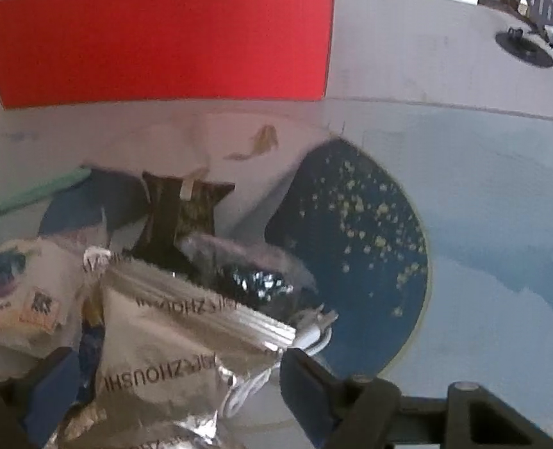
Question: So how far is the open red box at (154, 45) from the spot at (257, 168)? Report lengths in m. Return JSON.
Answer: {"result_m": 0.124}

Question: The silver foil packet at (173, 372) is how far from the round snack at (13, 295)? Report lengths in m. Return JSON.
Answer: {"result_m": 0.083}

Question: If I'm looking through this camera, how far away is the round snack at (13, 295)? Report lengths in m. Return JSON.
Answer: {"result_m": 0.187}

Question: please estimate depth for the spot at (11, 398)
Report lengths in m. Return JSON.
Answer: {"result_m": 0.082}

Question: What's the distance from my viewpoint to the silver foil packet at (173, 372)? Report lengths in m. Return JSON.
Answer: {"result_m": 0.173}

Question: If you measured from the camera, would the spot at (337, 123) or the spot at (514, 398) be closer? Return JSON.
Answer: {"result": "spot at (514, 398)"}

